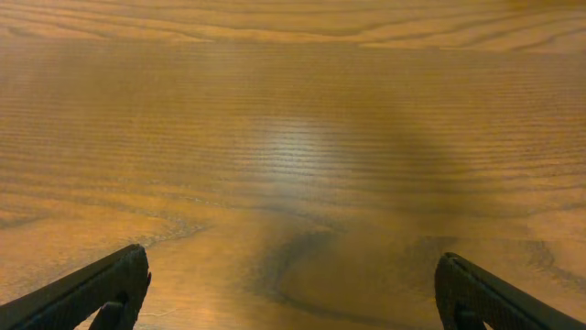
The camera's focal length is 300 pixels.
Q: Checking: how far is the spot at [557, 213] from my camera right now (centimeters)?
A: It's roughly 19.8 centimeters from the lens.
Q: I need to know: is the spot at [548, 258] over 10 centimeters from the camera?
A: yep
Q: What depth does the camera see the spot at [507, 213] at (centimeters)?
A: Approximately 19.8 centimeters.
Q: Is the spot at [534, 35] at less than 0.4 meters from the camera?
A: yep
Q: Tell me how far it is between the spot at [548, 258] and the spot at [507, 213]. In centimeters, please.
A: It's about 3.3 centimeters.
